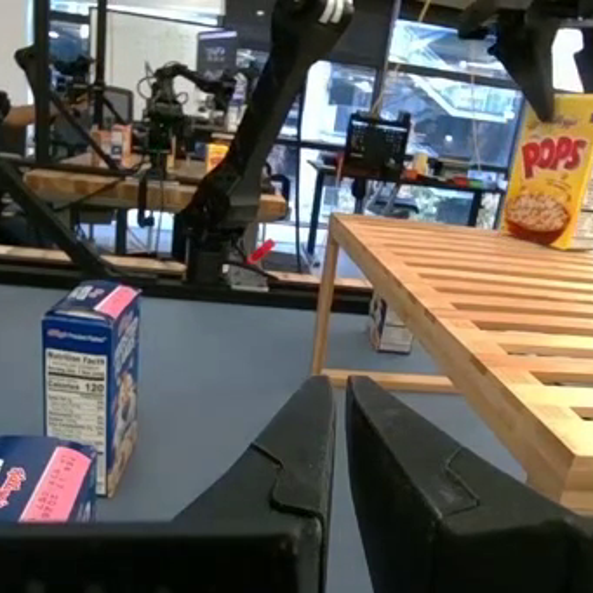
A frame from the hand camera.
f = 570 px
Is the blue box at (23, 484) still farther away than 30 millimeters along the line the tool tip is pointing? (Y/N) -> Y
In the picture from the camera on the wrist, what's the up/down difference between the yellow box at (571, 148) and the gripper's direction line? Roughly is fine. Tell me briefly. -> Should be 20 millimeters up.
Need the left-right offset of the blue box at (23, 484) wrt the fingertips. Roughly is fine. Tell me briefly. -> Roughly 95 millimeters left for the blue box at (23, 484).
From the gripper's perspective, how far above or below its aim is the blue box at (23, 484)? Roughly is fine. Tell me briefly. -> Should be 58 millimeters down.
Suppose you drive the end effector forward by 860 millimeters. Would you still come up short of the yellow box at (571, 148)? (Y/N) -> N
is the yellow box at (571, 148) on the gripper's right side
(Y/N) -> Y
